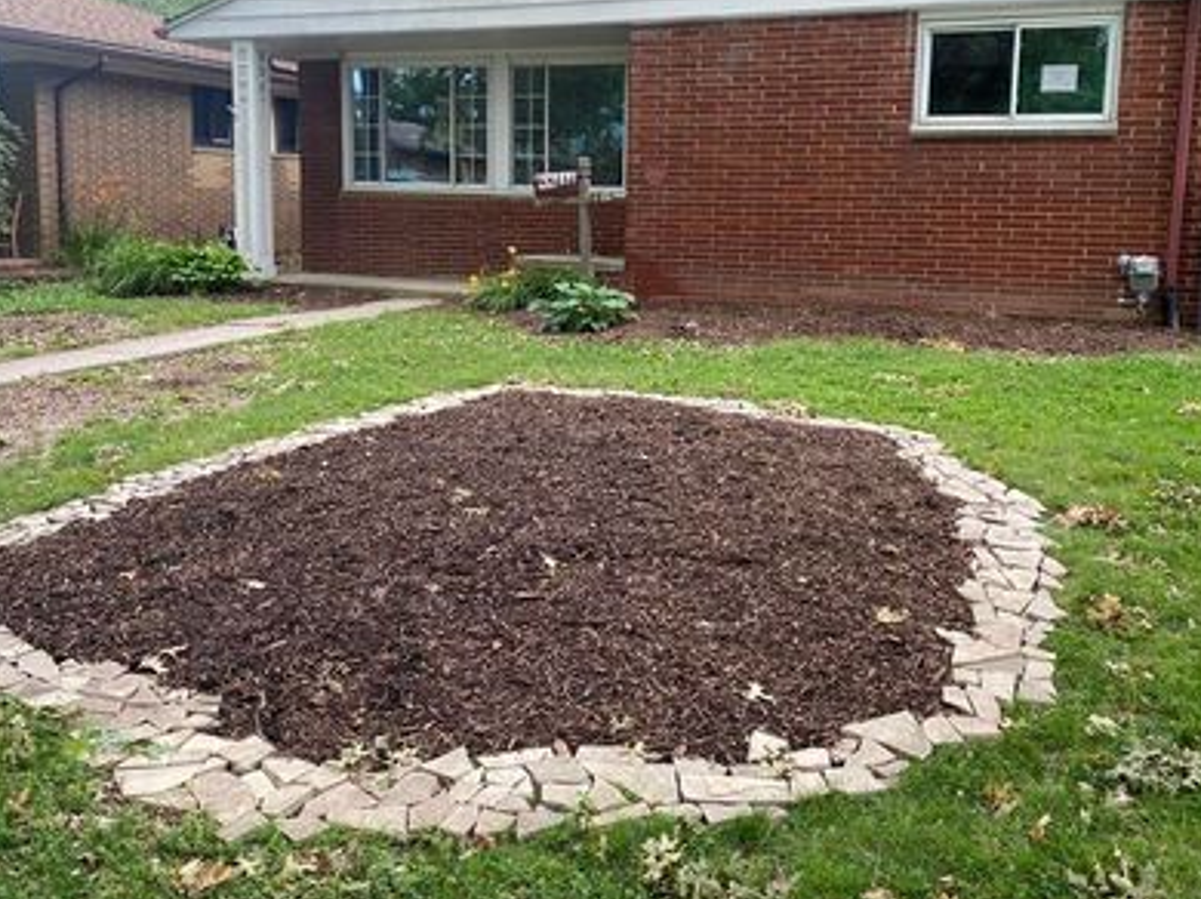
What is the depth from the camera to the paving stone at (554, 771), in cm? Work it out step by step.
Edges: (529, 771), (585, 771)
Physical size across the line of sight ≈ 13.4 cm
Size in the image = 585 - 529 = 56 px
Focal length ≈ 1140 px
Distance = focal length · physical size / size in the image = 1140 · 13.4 / 56 = 272.8 cm
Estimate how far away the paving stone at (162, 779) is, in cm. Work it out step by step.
Edges: (116, 779), (209, 769)
Physical size across the line of sight ≈ 22.6 cm
Size in the image = √((209 - 116)² + (779 - 769)²) = 94 px
Distance = focal length · physical size / size in the image = 1140 · 22.6 / 94 = 274.1 cm
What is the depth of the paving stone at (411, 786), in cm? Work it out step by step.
Edges: (383, 800), (437, 778)
Physical size across the line of sight ≈ 13.7 cm
Size in the image = √((437 - 383)² + (800 - 778)²) = 58 px
Distance = focal length · physical size / size in the image = 1140 · 13.7 / 58 = 269.3 cm
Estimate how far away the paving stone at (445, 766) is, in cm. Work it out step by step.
Edges: (424, 769), (467, 751)
Physical size across the line of sight ≈ 11.3 cm
Size in the image = √((467 - 424)² + (769 - 751)²) = 47 px
Distance = focal length · physical size / size in the image = 1140 · 11.3 / 47 = 274.1 cm
